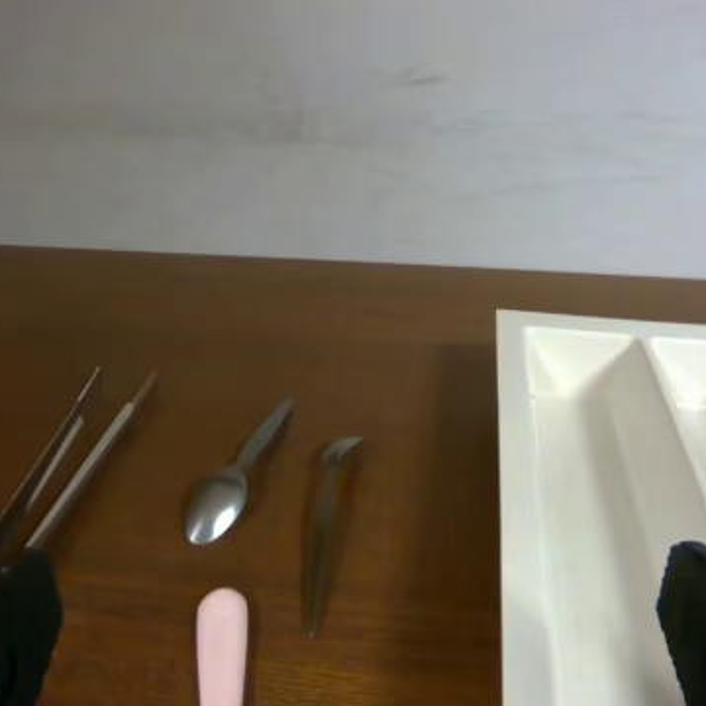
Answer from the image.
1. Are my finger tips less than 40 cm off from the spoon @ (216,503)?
yes
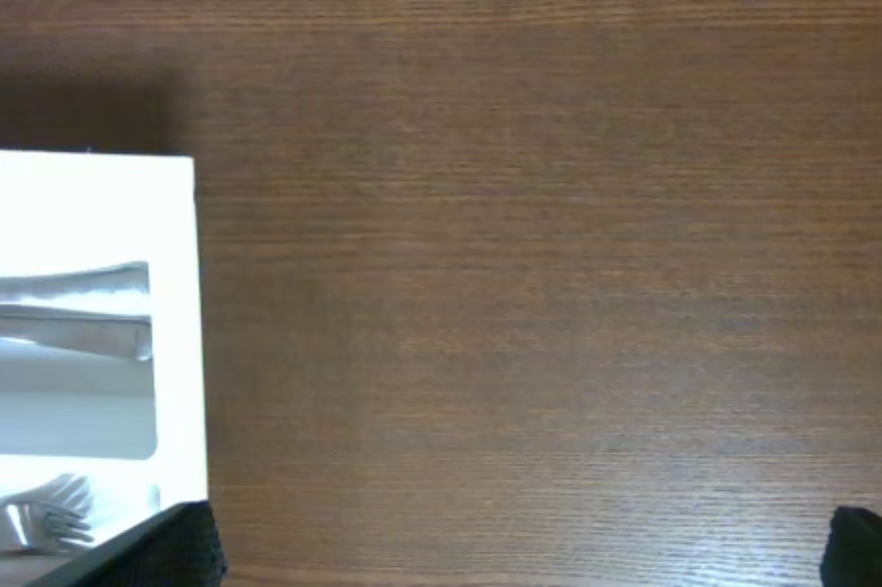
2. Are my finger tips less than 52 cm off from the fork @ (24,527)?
yes
